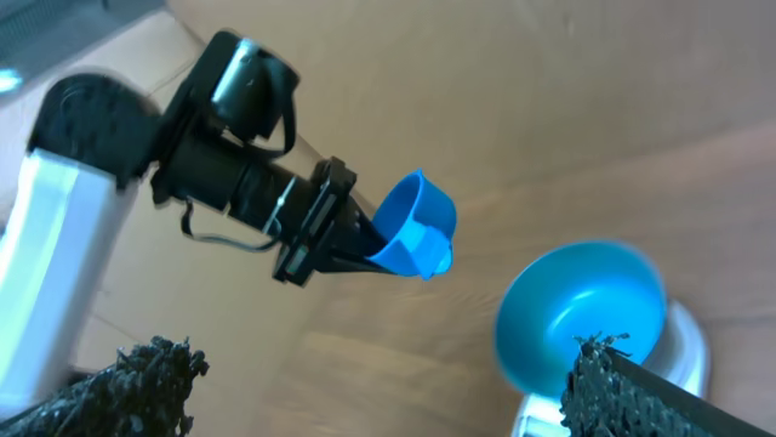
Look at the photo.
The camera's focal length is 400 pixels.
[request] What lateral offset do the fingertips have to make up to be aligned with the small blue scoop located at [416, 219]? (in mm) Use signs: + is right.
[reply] 23
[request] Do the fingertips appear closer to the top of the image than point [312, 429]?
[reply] yes
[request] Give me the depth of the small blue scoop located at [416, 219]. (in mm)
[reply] 304
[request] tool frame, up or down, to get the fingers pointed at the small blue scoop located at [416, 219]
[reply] down
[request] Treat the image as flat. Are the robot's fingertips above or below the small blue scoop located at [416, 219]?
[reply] below
